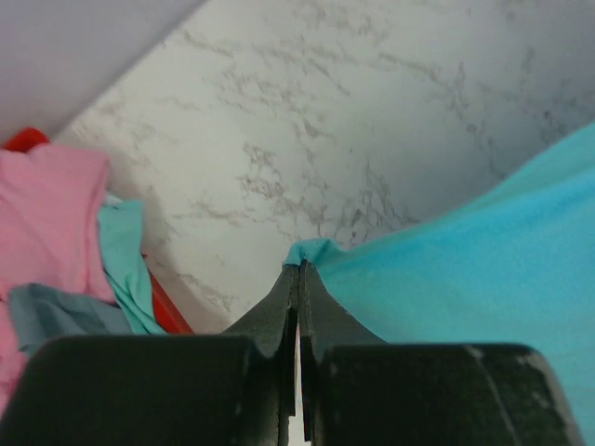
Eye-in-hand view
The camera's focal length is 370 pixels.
How far from the camera would you say the surface at 30,288 is, in centimetres? approximately 37.8 centimetres
What distance separates the surface at 124,66 from the camera, in centimetres? approximately 54.9 centimetres
Calculate the distance from the surface at 124,66 to the surface at 30,288. (Unit: centimetres) approximately 35.2 centimetres
So how far away from us is the surface at 219,254 in this picture, in centimetres? approximately 49.4 centimetres
What's the camera's distance to the surface at 287,213, in centimetres? approximately 49.1 centimetres
What's the z-distance of the surface at 467,215 from the camera, in centimetres? approximately 19.4 centimetres
